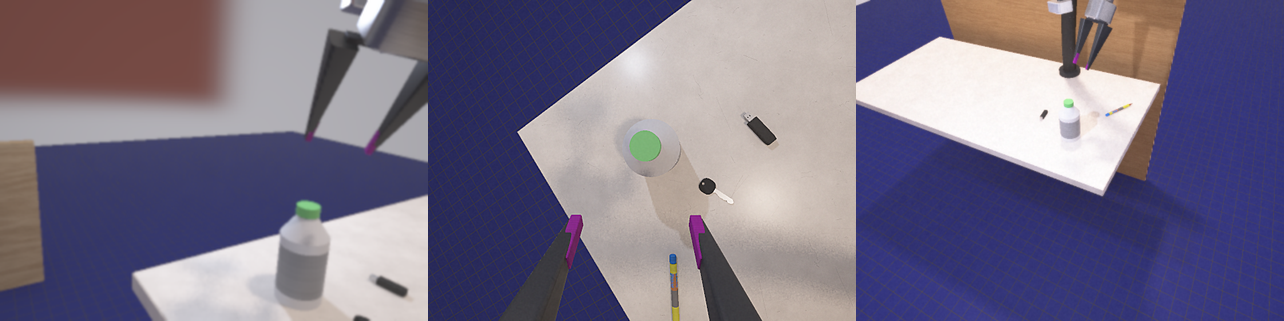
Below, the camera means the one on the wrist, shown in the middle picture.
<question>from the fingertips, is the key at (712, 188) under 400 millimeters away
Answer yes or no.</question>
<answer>Yes</answer>
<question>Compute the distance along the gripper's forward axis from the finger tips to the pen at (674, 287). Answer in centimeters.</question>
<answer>10.3 centimeters</answer>
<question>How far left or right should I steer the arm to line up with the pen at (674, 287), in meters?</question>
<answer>Right 0.050 meters</answer>
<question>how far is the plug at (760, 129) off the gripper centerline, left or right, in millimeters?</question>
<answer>Right 162 millimeters</answer>
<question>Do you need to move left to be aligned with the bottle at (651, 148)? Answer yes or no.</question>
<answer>No</answer>
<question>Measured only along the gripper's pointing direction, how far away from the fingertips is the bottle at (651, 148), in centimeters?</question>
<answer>10.1 centimeters</answer>
